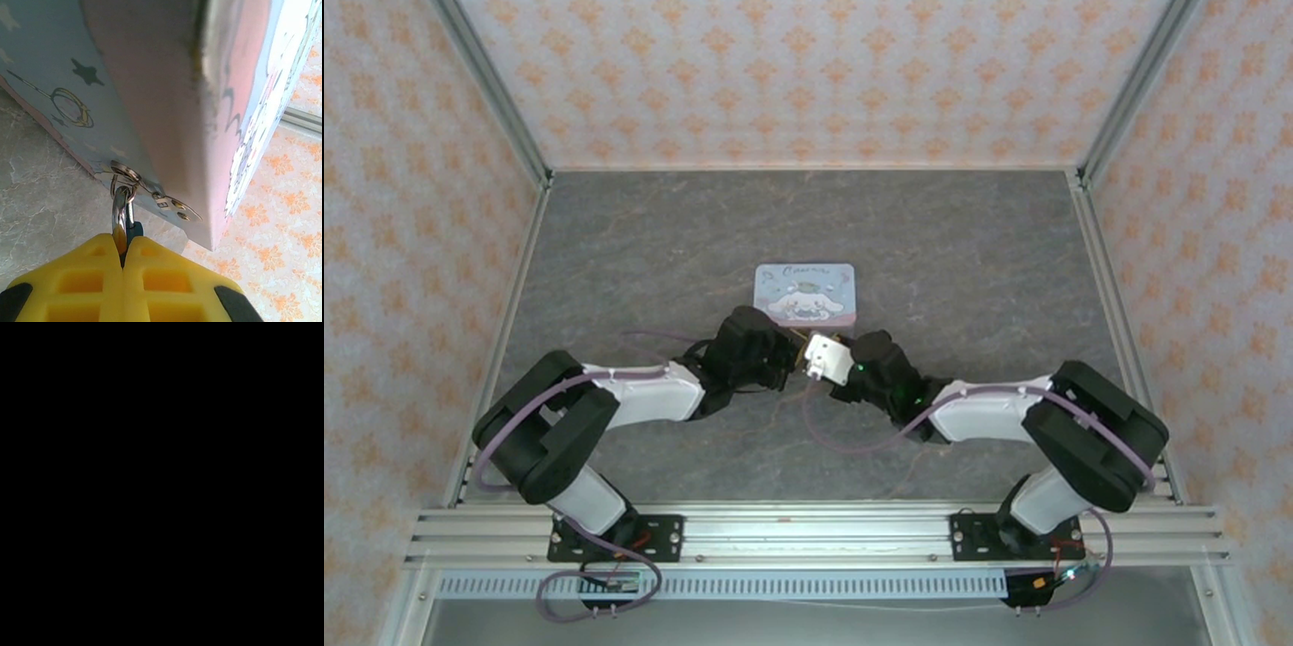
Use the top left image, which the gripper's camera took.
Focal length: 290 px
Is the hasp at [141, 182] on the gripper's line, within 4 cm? yes
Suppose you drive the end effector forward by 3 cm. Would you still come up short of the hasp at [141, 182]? no
